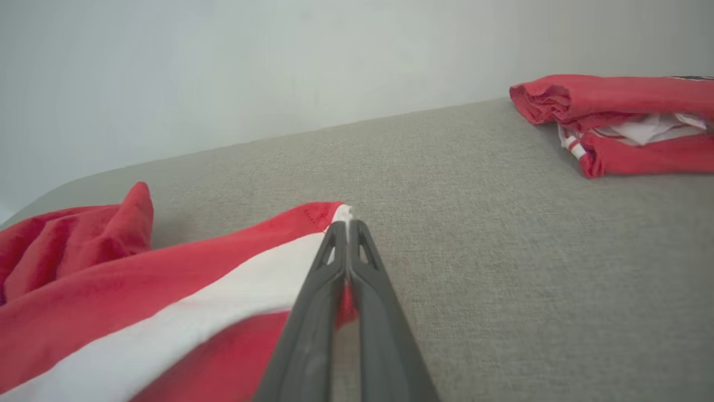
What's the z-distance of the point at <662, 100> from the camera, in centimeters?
18.0 cm
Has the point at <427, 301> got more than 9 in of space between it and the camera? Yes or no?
No
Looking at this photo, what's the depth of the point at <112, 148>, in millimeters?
643 mm
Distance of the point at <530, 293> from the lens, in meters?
0.146 m
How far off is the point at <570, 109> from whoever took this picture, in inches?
7.8 in
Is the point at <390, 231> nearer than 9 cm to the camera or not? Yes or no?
No
